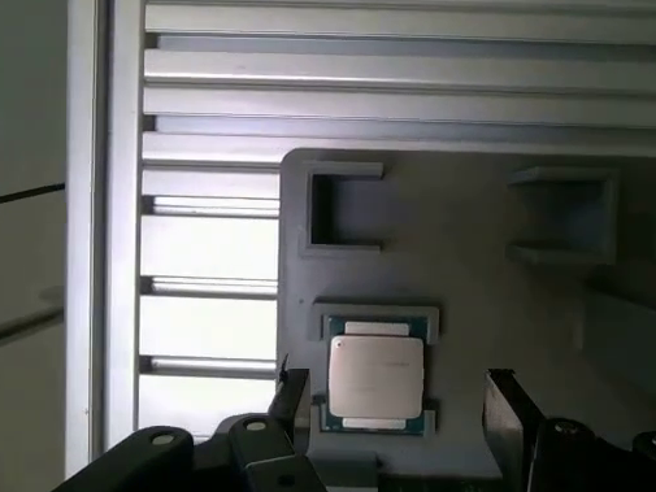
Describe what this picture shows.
A computer processor sits in a holder on a dark grey plate over silvery metal slats, with black gripper fingers reaching in from the bottom.

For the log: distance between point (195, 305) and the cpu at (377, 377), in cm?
9.5 cm

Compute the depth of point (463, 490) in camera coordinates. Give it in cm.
24.0 cm

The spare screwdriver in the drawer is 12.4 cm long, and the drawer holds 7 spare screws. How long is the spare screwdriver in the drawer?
The spare screwdriver is 12.4 cm long.

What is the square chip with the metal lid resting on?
It is resting in a holder on the dark grey plate.

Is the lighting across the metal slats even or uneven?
Uneven

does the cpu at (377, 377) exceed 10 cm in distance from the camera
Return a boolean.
true

